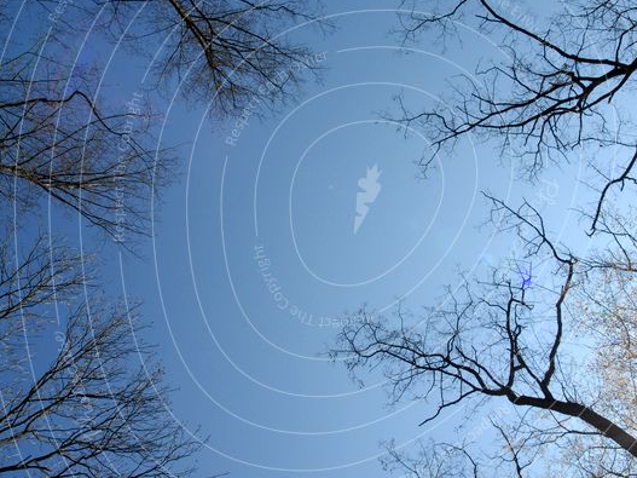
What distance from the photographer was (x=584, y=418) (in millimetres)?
8142

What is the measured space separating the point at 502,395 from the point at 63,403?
280 inches

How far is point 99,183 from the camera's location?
8079mm

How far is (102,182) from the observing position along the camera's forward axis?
8100mm

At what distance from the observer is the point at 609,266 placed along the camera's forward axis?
8496mm

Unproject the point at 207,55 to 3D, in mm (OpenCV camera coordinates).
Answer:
(-1671, -2809, 8604)

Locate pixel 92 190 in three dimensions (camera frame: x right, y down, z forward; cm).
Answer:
(-314, -69, 809)

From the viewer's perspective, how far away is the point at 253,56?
28.2 ft

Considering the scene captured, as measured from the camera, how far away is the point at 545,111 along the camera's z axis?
772 cm

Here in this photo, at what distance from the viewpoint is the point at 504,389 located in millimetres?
8809

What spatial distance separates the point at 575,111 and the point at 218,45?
5.39 meters

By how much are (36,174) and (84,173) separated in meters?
0.58

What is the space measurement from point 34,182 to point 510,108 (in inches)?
265

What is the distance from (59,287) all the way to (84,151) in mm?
2291

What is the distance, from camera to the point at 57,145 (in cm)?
786

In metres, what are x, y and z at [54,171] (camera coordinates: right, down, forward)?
(-3.58, -0.93, 7.93)

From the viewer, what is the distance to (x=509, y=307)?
913 centimetres

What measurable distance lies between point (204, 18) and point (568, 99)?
5.41 m
